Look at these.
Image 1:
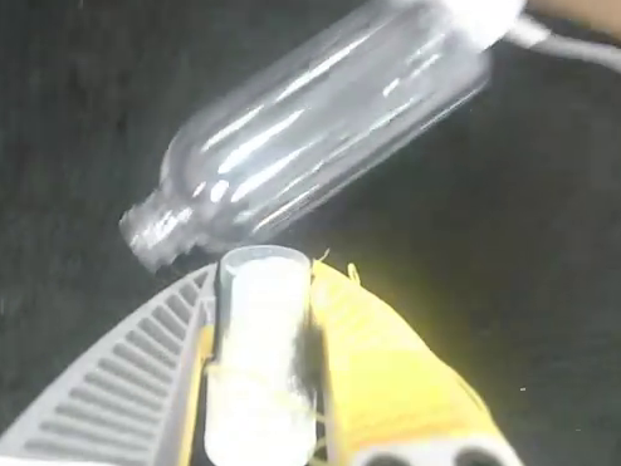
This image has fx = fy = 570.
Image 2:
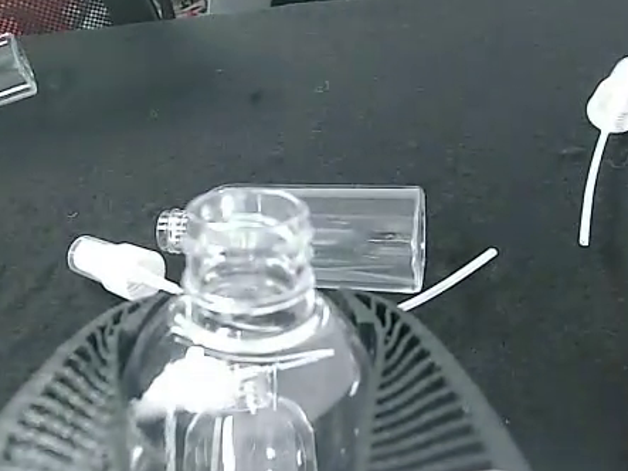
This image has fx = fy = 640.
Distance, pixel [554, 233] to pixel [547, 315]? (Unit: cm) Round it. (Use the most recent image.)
4 cm
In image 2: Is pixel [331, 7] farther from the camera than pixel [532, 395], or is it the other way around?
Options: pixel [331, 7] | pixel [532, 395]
pixel [331, 7]
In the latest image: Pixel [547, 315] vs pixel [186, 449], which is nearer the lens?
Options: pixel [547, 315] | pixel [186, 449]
pixel [186, 449]
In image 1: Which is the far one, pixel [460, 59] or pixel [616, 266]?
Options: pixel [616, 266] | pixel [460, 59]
pixel [616, 266]
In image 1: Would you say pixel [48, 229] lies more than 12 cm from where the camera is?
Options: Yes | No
Yes
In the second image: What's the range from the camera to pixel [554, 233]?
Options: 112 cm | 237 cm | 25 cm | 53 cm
25 cm
